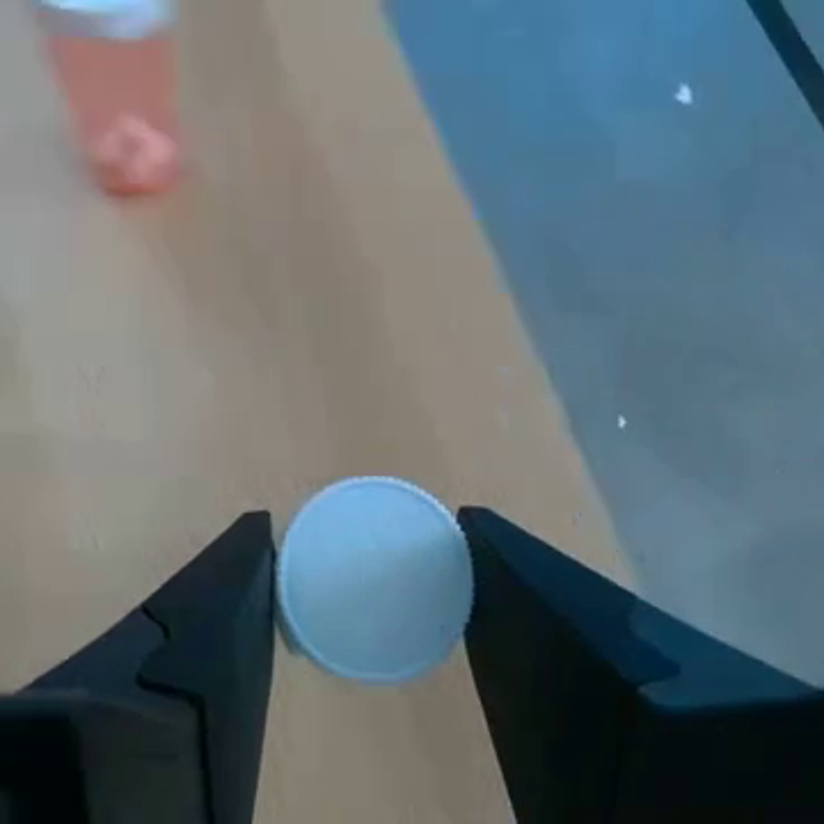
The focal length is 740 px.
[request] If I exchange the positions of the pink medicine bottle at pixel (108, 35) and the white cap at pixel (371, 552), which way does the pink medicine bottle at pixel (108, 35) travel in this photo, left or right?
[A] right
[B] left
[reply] A
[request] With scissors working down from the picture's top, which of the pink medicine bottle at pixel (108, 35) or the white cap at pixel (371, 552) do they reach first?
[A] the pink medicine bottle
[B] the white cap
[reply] A
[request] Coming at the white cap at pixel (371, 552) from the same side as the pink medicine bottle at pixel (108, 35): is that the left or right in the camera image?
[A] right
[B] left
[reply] B
